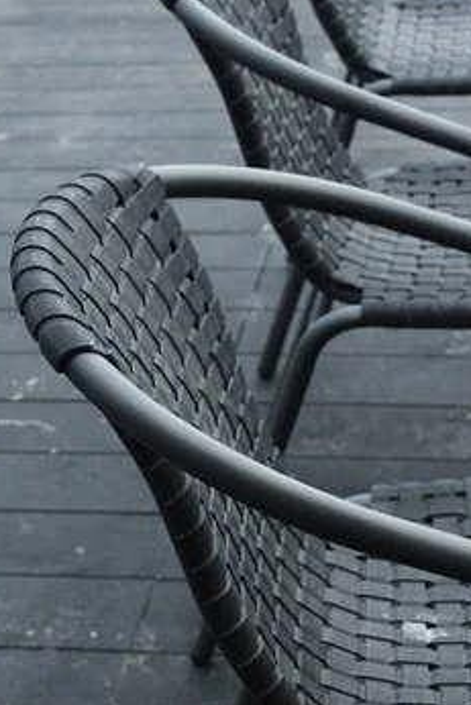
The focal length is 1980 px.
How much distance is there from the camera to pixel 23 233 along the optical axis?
4.68 ft

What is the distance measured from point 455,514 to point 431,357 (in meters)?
1.15

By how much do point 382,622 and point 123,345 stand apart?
382 millimetres

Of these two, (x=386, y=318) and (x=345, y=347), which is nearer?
(x=386, y=318)

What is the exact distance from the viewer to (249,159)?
215 cm

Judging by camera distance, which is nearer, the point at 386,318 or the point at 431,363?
the point at 386,318

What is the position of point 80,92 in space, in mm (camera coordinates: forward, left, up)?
(4077, 318, 534)

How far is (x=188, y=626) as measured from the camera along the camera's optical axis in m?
2.32

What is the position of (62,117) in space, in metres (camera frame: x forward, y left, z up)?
(3.95, 0.34, 0.47)

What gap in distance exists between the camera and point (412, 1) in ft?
10.5

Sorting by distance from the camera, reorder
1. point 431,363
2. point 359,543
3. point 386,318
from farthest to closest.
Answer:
point 431,363, point 386,318, point 359,543

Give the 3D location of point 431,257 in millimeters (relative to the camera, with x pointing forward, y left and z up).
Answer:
(2326, -230, 111)

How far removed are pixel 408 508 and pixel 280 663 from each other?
33 centimetres

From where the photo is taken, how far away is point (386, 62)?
2.93m

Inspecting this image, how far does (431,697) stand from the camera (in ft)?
5.11

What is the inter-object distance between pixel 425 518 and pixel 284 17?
0.88 meters

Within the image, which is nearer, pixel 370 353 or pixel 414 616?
pixel 414 616

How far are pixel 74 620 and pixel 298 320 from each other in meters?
0.79

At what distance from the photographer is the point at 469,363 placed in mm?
2899

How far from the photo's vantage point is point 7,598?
2405 millimetres

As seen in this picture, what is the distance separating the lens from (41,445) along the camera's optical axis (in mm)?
2735

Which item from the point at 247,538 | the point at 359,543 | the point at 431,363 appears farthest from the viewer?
the point at 431,363

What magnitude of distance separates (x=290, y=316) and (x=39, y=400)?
1.28 ft
